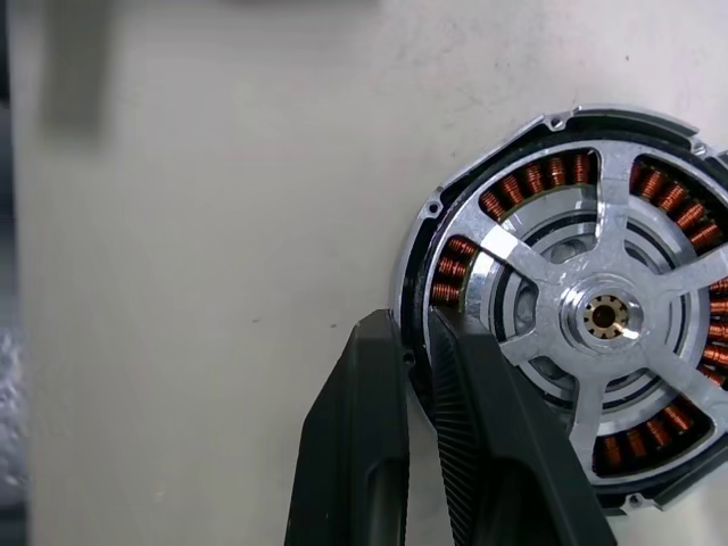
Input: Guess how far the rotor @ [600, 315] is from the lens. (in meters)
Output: Somewhere near 0.099 m.
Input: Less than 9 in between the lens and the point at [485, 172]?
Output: Yep.
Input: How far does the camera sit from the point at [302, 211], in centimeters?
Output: It's roughly 12.2 cm from the lens.
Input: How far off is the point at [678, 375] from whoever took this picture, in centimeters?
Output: The point at [678, 375] sits about 9.8 cm away.
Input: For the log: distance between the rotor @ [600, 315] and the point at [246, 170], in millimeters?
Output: That's roughly 94 mm.
